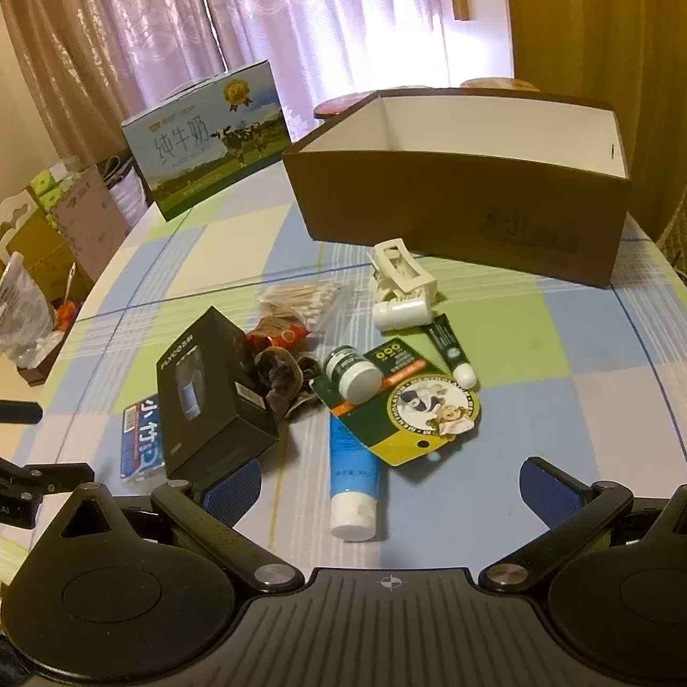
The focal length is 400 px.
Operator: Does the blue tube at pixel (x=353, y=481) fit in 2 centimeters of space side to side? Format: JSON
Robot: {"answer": false}
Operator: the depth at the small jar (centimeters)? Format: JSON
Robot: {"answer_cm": 27.2}
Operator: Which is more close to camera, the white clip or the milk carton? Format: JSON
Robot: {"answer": "white clip"}
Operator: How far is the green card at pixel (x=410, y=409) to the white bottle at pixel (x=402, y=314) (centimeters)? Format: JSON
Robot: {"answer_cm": 8.8}
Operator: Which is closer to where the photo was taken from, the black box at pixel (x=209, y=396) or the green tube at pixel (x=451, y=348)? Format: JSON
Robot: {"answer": "black box"}
